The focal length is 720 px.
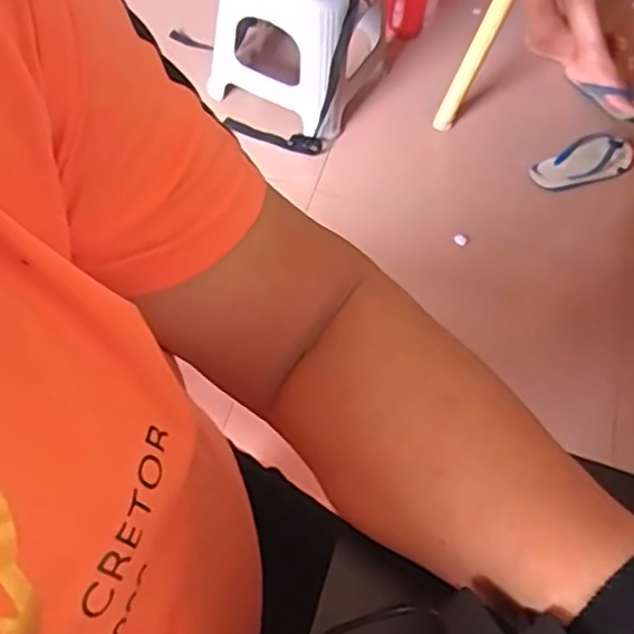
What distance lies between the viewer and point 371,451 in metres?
0.301

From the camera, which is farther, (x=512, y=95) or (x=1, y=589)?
(x=512, y=95)

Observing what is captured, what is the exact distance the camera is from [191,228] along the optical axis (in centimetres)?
26.1

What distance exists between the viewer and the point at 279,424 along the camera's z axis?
35.2 centimetres

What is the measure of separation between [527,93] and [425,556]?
152.9 centimetres

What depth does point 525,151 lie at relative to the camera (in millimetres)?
1519

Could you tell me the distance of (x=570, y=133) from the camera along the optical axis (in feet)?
5.122

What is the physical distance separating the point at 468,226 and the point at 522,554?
1315mm

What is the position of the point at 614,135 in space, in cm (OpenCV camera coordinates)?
(64.5, -39.4, 154.6)

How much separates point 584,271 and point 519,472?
4.066 ft

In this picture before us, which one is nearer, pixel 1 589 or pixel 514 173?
pixel 1 589

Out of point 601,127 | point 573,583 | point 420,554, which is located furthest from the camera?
point 601,127

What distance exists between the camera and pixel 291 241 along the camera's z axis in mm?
313

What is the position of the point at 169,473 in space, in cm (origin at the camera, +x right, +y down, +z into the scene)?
(-5.6, 5.9, 27.6)

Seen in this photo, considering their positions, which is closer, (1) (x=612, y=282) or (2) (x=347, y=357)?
(2) (x=347, y=357)

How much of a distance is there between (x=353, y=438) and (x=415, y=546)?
0.160 feet

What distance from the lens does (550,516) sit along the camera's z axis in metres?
0.263

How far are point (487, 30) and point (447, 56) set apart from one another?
244 millimetres

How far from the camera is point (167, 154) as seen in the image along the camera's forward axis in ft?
0.810

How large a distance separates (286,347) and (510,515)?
116 millimetres

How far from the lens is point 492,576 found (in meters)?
0.270

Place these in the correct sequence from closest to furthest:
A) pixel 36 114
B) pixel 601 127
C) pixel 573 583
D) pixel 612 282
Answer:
pixel 36 114 → pixel 573 583 → pixel 612 282 → pixel 601 127

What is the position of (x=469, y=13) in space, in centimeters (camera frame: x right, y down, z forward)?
(38.0, -75.6, 174.6)
